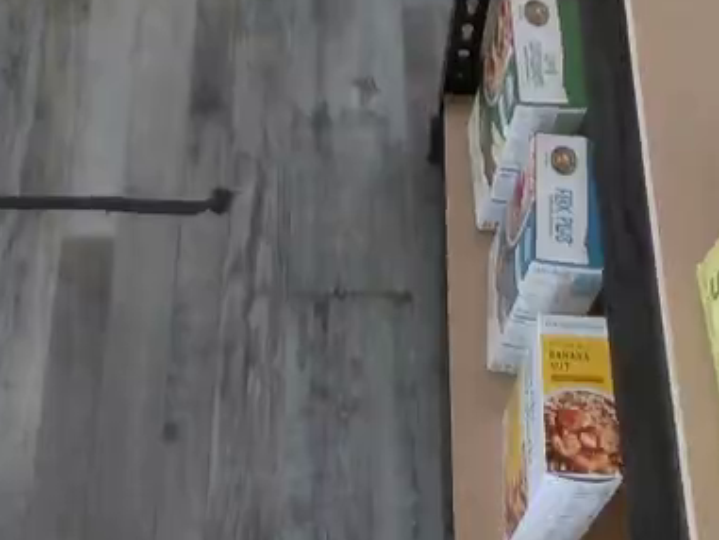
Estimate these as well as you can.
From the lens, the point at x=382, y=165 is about 1.28 meters away.
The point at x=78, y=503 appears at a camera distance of 1.07 meters.
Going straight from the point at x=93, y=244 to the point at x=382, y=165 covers 0.33 meters.
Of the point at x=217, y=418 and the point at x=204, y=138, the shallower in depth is the point at x=217, y=418.
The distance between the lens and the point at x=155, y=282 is 1.20 meters.
